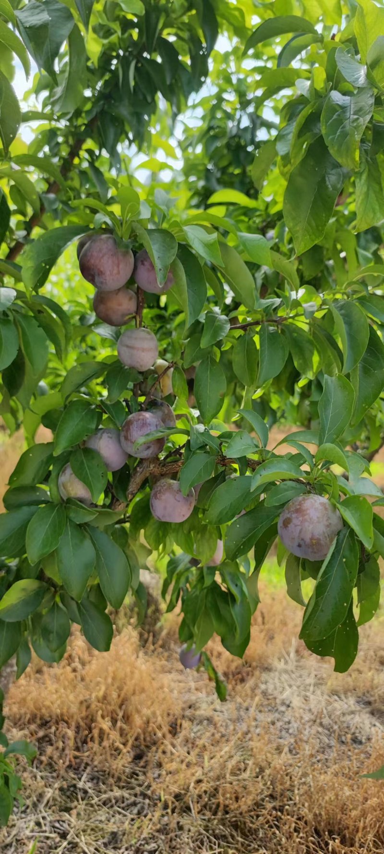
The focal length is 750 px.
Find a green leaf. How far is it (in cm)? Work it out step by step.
Position in the image: (311, 196)
Edge pixels: (299, 253), (322, 140)
Size in the image = √((322 - 299)² + (253 - 140)²) = 115 px
Actual size ≈ 8.1 cm
Distance = focal length × actual size / size in the image = 750 × 8.1 / 115 = 52.8 cm
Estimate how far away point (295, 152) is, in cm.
51.5
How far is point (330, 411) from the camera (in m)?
0.518
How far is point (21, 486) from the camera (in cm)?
68.5
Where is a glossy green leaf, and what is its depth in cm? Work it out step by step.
Position in the image: (44, 531)
Edge pixels: (30, 562), (58, 504)
Size in the image = √((58 - 30)² + (562 - 504)²) = 64 px
Actual size ≈ 5.2 cm
Distance = focal length × actual size / size in the image = 750 × 5.2 / 64 = 60.9 cm
